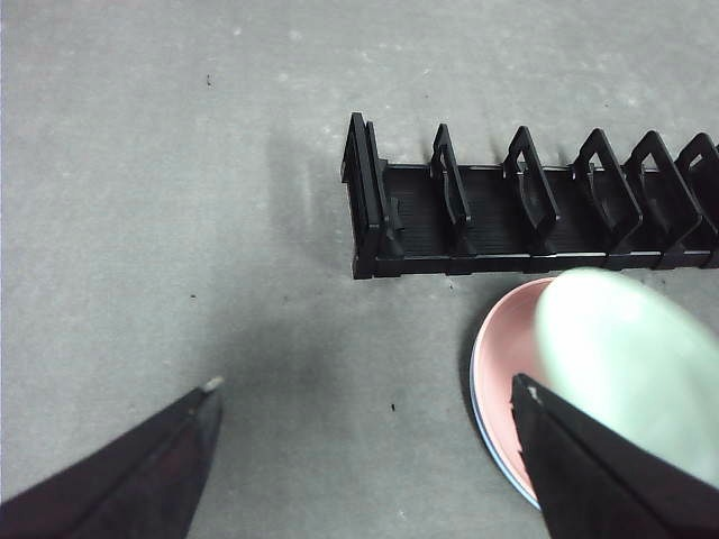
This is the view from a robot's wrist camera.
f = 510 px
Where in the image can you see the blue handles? I don't see the blue handles anywhere in the frame.
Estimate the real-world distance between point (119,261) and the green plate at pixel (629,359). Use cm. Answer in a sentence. The distance is about 40.5 cm.
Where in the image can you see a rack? (528,215)
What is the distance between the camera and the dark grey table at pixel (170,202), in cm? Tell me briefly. 44.4 cm from the camera.
